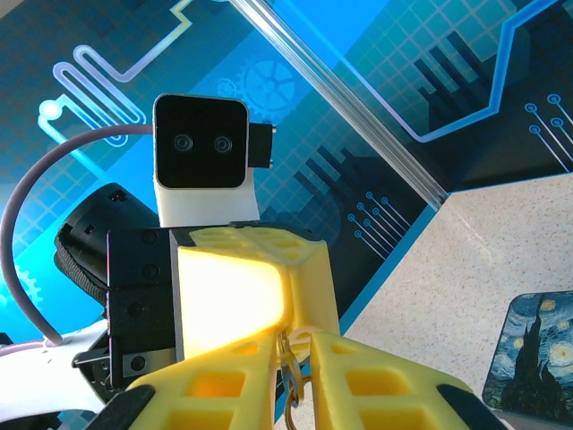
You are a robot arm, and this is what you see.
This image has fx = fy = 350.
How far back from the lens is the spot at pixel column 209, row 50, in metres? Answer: 0.777
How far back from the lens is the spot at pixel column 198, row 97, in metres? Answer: 0.159
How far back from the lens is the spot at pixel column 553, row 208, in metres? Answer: 0.534
